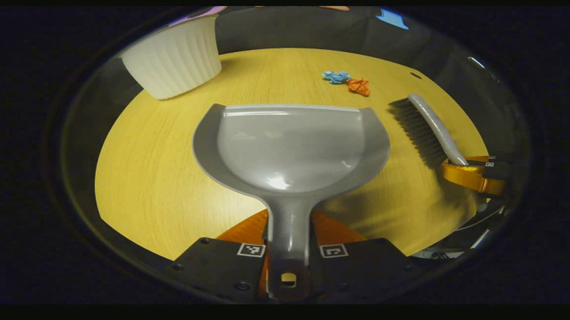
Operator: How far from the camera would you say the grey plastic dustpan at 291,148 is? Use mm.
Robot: 177 millimetres
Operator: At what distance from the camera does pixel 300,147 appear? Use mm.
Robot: 177 millimetres
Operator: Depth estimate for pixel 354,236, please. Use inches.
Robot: 3.4 inches
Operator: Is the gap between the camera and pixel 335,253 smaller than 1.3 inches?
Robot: no
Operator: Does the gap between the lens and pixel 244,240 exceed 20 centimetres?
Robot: no
